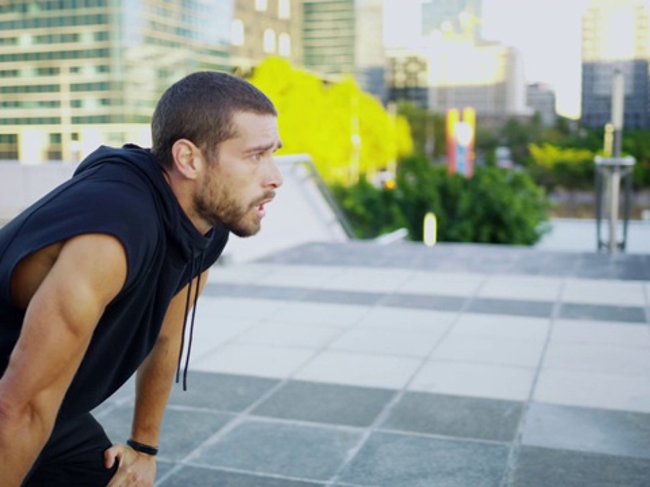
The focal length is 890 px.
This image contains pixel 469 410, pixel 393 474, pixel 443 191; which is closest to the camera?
pixel 393 474

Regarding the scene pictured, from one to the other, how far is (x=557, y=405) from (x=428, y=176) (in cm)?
1505

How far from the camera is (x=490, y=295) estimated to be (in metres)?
9.11

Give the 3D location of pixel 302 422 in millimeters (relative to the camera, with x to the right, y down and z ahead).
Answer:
(-124, 997, 4965)

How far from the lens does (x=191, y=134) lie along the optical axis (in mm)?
1941

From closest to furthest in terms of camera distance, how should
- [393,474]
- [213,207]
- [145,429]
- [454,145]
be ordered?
[213,207]
[145,429]
[393,474]
[454,145]

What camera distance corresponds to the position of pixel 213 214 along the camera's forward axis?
2016mm

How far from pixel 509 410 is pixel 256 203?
140 inches

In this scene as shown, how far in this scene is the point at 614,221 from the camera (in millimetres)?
12243

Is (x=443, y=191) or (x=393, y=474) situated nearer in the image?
(x=393, y=474)

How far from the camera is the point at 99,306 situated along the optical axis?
1717 millimetres

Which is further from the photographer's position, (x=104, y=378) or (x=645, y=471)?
(x=645, y=471)

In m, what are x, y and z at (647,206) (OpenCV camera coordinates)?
(20.64, -2.38, 58.19)

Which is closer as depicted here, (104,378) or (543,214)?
(104,378)

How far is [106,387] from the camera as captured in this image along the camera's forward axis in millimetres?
2089

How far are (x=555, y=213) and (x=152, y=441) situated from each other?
61.7 metres

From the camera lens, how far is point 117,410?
5067 millimetres

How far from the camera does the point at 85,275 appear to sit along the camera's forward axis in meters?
1.67

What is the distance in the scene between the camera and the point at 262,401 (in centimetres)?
539

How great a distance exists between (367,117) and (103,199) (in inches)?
2469

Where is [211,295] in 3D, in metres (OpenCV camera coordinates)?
(-1.15, 0.53, 9.07)

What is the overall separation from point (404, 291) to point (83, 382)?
7.47 meters

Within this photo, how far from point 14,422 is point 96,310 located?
0.28m
